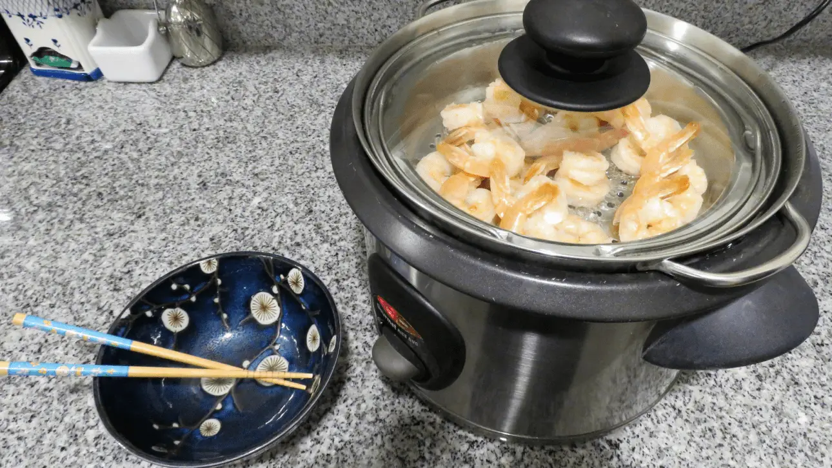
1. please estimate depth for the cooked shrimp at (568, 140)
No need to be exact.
It's 39 cm away.
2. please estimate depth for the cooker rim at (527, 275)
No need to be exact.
It's 28 cm away.
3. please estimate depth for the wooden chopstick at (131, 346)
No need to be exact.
It's 41 cm away.
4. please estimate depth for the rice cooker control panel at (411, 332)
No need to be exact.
It's 35 cm away.
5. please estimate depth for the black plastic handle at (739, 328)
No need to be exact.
It's 32 cm away.
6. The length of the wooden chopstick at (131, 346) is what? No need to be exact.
Around 21 cm long.
